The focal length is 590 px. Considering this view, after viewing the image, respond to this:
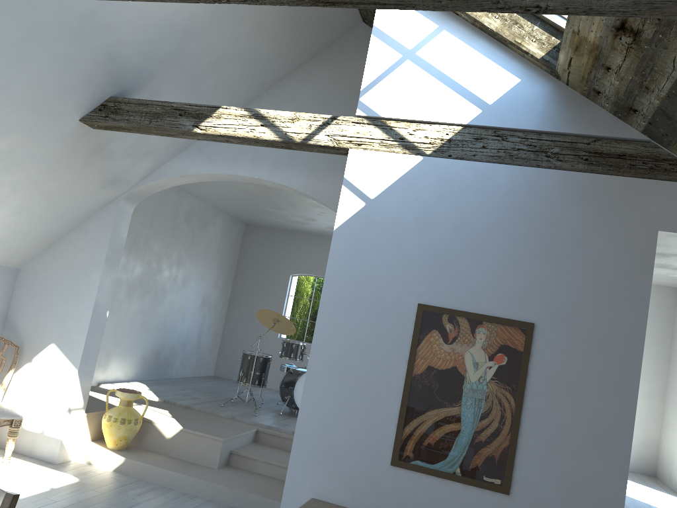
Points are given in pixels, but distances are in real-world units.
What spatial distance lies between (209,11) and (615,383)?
3.92m

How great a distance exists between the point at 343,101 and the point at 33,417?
14.5 feet

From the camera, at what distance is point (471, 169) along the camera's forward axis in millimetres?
3930

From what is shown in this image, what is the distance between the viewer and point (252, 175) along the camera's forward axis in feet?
18.9

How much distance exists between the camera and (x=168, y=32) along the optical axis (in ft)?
14.9

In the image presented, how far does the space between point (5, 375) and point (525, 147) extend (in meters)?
5.55

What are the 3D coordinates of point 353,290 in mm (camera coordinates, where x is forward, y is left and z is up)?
(3995, -101, -250)

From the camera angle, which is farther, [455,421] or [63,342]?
[63,342]

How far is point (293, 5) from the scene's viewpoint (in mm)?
2432

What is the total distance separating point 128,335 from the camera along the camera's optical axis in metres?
8.31

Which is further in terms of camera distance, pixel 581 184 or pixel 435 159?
pixel 435 159

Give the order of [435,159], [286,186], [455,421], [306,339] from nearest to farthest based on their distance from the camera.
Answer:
[455,421], [435,159], [286,186], [306,339]

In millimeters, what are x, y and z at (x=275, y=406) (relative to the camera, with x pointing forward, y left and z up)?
(8723, 939, -2267)

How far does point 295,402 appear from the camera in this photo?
802cm

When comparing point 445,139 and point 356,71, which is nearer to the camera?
point 445,139

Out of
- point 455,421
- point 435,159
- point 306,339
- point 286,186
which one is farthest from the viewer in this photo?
point 306,339

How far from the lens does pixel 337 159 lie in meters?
5.56

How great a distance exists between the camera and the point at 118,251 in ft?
20.4

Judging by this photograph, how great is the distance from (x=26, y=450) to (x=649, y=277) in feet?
19.1

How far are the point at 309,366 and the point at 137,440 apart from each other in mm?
3354

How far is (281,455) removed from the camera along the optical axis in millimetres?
6563

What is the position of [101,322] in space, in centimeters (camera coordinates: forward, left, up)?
(612, 247, -71)

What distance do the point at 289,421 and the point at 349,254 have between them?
4.35m
